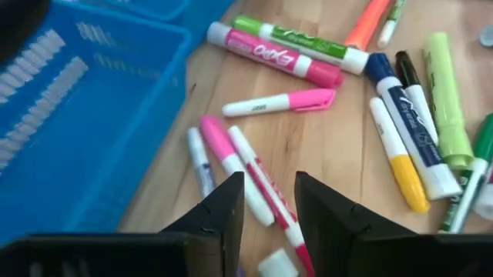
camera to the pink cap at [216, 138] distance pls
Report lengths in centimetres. Approx. 17.4 centimetres
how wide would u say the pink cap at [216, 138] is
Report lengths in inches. Approx. 0.6 inches
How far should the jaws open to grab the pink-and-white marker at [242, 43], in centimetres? Approx. 1.7 centimetres
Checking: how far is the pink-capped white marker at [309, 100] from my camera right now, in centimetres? Approx. 19.1 centimetres
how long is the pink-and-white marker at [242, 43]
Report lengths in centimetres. Approx. 12.2 centimetres
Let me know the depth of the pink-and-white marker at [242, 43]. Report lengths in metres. Approx. 0.211 metres
